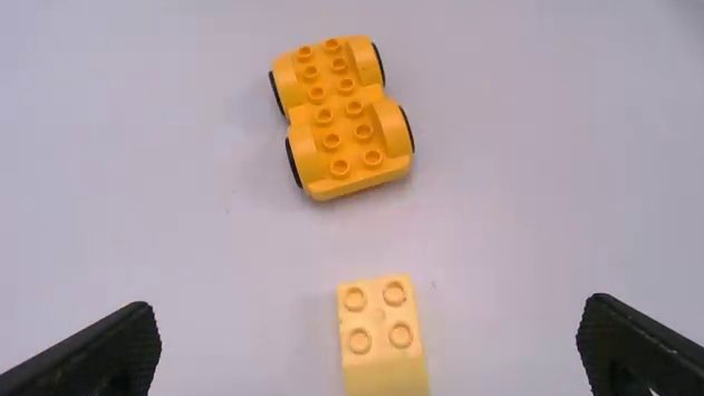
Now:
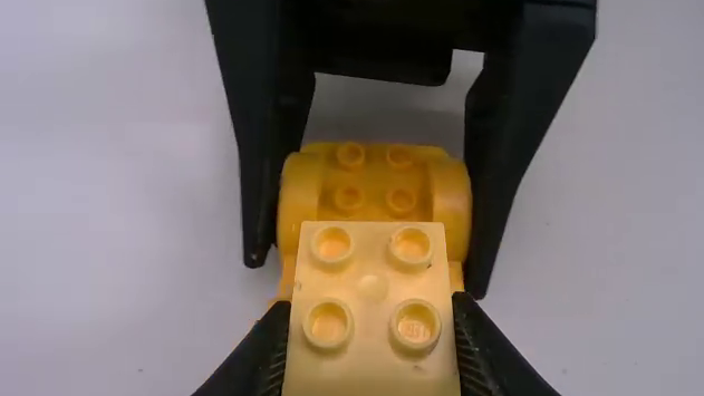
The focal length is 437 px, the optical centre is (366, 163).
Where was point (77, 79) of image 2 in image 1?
[123, 75]
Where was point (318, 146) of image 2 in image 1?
[285, 55]
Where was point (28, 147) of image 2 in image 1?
[115, 120]
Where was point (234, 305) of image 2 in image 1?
[274, 155]
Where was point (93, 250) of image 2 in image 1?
[183, 156]
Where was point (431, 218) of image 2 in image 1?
[361, 68]
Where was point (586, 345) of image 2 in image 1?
[468, 115]
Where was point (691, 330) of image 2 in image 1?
[523, 92]
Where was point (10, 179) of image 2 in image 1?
[114, 138]
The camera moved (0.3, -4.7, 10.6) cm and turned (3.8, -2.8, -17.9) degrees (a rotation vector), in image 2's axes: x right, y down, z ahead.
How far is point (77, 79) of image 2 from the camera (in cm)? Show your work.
In image 1: (123, 75)
Lens distortion: small
With the camera's turn undone = (123, 75) rotated by (-3.8, 2.8, 17.9) degrees = (186, 42)
Disparity in x = 186 − 77 = 109 px
Pixels from centre = 186 − 366 = -180 px
Depth = (focal length × move right − pixels from centre × move ahead) ÷ disparity = (437 × 0.3 − (-180) × 10.6) ÷ 109 = (131.1 − (-1908)) ÷ 109 = 2039.1 ÷ 109 = 18.7 cm
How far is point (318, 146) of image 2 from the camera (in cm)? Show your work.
In image 1: (285, 55)
Lens distortion: small
With the camera's turn undone = (285, 55) rotated by (-3.8, 2.8, 17.9) degrees = (339, 70)
Disparity in y = 70 − 146 = -76 px
Pixels from centre = 70 − 163 = -93 px
Depth = (focal length × move down − pixels from centre × move ahead) ÷ disparity = (437 × (-4.7) − (-93) × 10.6) ÷ (-76) = (-2053.9 − (-985.8)) ÷ (-76) = -1068.1 ÷ (-76) = 14.1 cm
